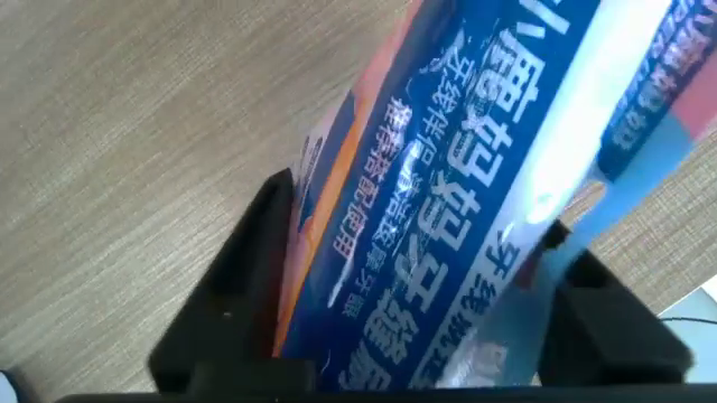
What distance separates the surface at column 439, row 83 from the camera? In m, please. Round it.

Approximately 0.07 meters.

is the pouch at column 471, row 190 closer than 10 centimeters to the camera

Yes.

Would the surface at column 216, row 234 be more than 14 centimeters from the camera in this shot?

Yes.

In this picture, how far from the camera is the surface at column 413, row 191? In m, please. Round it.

Approximately 0.07 meters.

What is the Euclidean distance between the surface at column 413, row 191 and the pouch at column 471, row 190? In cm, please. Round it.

Approximately 1 centimeter.

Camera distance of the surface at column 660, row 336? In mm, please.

Approximately 71 millimeters.

